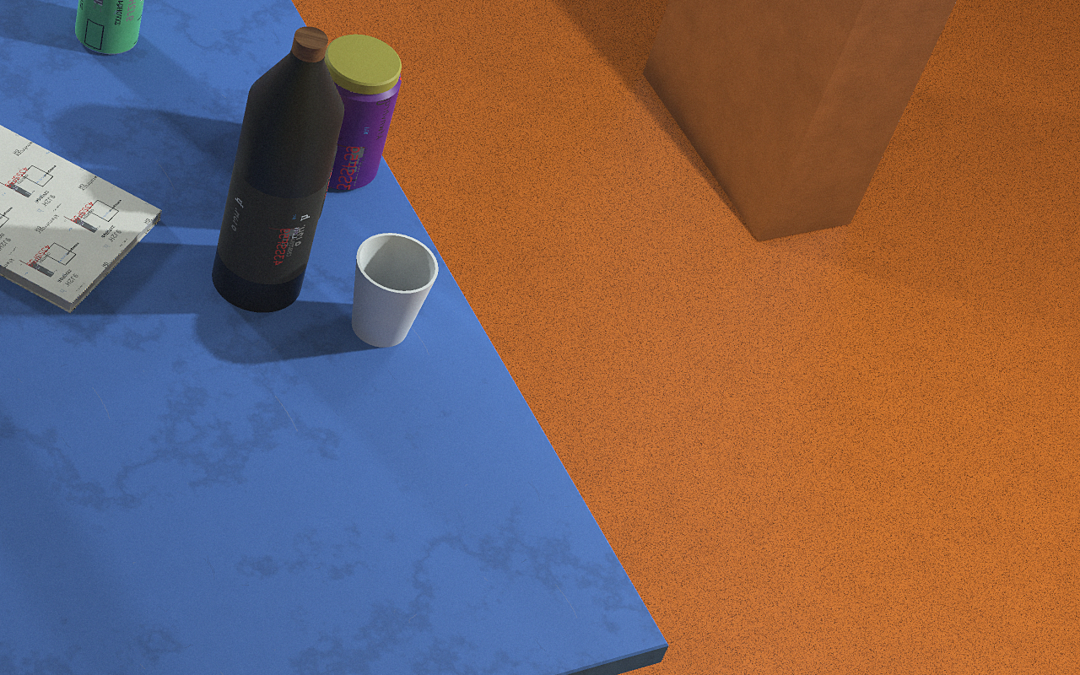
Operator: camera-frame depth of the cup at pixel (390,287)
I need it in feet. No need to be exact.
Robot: 7 ft
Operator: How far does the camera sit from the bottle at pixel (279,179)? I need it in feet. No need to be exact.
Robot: 7 ft
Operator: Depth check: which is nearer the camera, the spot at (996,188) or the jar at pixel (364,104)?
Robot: the jar at pixel (364,104)
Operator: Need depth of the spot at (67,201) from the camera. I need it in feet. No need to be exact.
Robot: 7 ft
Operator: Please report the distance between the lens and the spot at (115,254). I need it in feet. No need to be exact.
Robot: 7 ft
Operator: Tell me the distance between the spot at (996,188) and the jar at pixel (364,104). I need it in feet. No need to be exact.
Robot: 6 ft
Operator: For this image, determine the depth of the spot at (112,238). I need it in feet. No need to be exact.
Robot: 7 ft
